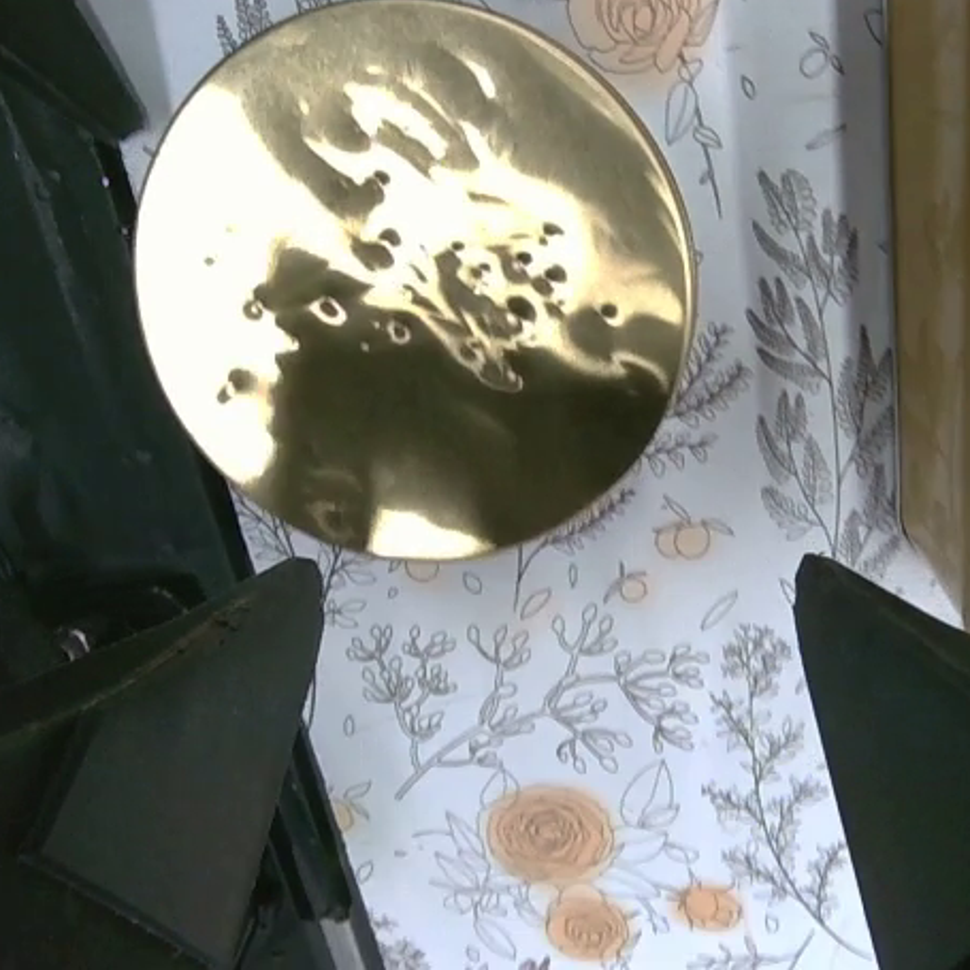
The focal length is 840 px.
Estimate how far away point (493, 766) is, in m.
0.242
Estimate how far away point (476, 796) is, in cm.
24.7
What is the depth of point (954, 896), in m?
0.088
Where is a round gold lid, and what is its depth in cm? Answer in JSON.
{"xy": [416, 250], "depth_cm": 12.0}
